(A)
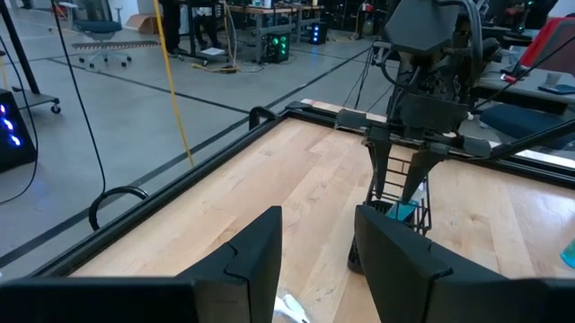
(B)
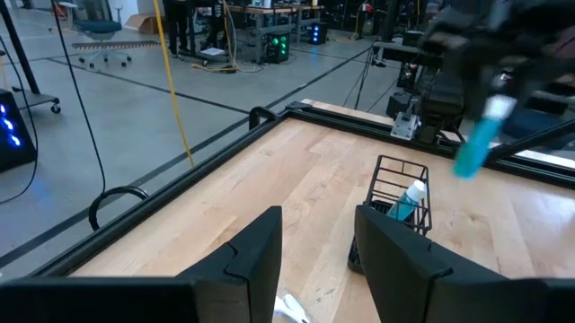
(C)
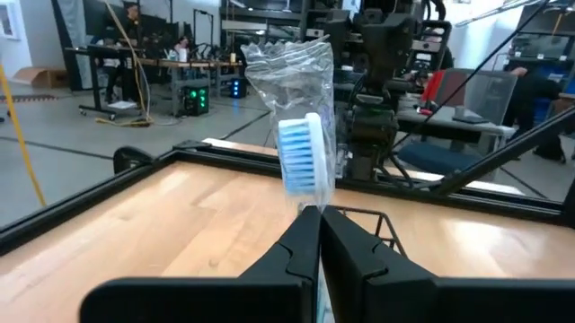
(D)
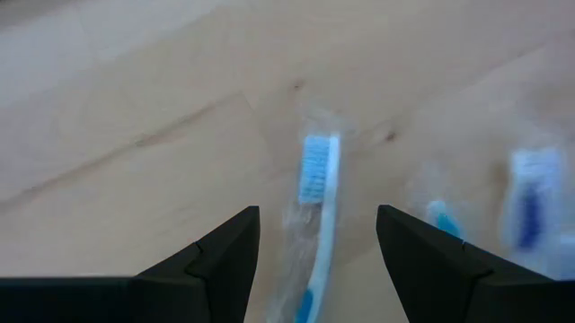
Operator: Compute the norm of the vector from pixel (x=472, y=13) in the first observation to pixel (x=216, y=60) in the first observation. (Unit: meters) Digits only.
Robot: 4.6
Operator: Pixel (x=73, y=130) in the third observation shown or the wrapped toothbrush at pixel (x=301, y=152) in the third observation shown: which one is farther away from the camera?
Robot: pixel (x=73, y=130) in the third observation shown
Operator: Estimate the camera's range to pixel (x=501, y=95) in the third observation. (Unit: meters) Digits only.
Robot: 2.0
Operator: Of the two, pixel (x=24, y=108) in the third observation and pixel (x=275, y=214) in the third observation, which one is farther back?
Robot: pixel (x=24, y=108) in the third observation
